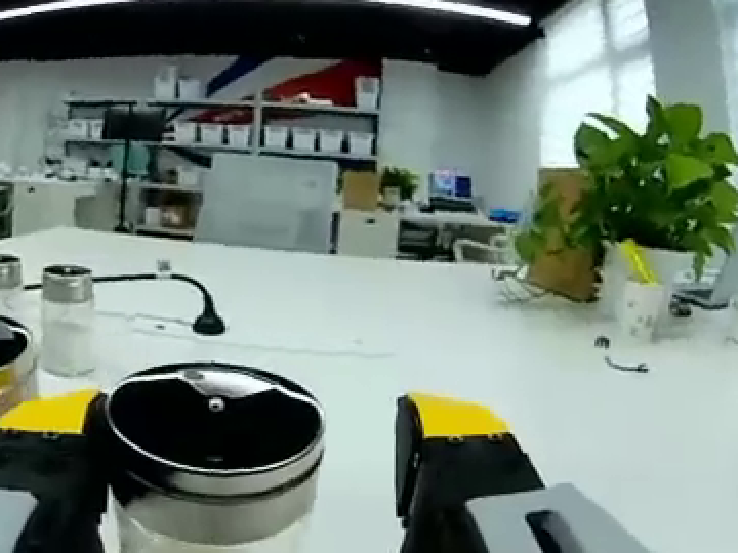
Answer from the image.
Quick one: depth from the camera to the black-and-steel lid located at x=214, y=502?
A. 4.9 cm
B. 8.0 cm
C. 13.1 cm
B
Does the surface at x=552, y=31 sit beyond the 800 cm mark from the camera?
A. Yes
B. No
B
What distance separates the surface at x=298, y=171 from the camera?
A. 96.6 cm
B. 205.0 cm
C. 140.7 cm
C
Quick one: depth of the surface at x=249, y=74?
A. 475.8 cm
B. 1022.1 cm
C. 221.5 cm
A
